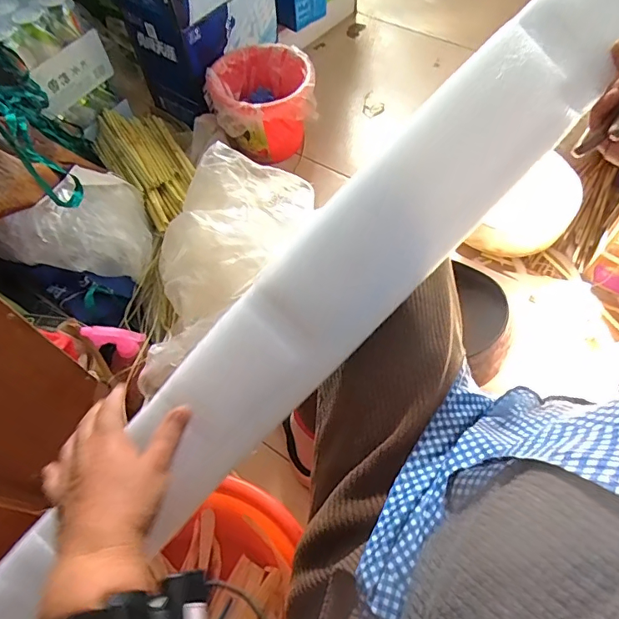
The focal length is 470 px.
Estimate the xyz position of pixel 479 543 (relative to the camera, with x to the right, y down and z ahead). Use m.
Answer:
(0.069, 0.095, 0.191)

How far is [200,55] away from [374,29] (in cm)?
66.8

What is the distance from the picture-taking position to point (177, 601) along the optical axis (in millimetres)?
308

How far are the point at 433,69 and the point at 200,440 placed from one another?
1.272 metres

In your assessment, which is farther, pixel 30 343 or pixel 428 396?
pixel 30 343

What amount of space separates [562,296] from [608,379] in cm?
16.4

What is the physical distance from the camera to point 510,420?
1.227 feet

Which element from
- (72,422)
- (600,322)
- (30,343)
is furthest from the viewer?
(600,322)

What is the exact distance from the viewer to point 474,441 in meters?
0.345

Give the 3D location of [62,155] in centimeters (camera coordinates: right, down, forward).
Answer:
(-44.2, -27.5, 84.1)

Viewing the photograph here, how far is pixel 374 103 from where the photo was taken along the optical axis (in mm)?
1256

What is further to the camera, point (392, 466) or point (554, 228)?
point (554, 228)

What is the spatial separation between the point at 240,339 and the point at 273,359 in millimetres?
32

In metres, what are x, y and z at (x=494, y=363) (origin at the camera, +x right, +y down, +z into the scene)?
(0.280, 0.081, 0.712)

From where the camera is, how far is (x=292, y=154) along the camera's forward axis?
1.139 meters

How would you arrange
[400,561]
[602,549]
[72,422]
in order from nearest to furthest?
[602,549], [400,561], [72,422]

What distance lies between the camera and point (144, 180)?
3.168 ft

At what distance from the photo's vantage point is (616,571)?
151 millimetres

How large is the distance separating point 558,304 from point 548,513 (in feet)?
2.556

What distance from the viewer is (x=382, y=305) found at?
383 mm

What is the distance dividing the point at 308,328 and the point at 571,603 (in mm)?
265

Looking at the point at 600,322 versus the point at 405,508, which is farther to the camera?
the point at 600,322

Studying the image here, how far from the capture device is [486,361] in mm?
696
